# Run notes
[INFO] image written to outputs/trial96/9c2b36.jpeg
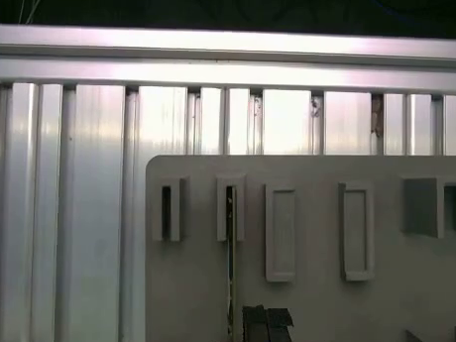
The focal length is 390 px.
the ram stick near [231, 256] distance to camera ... 0.235 m
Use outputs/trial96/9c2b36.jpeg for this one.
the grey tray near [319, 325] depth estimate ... 0.240 m
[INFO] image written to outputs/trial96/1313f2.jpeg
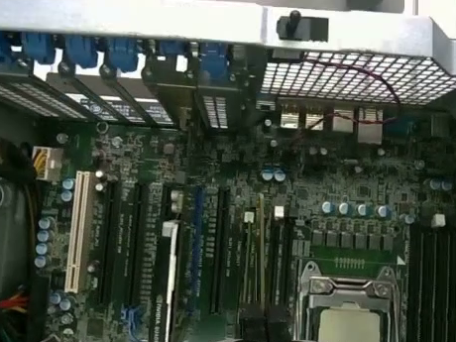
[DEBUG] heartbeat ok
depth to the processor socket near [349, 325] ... 0.276 m
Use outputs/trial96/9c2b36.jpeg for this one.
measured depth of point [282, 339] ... 0.133 m
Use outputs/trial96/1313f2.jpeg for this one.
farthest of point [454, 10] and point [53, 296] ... point [454, 10]
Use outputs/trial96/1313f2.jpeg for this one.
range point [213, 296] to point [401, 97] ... 0.185 m
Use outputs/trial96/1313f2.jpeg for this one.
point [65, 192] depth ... 0.288 m
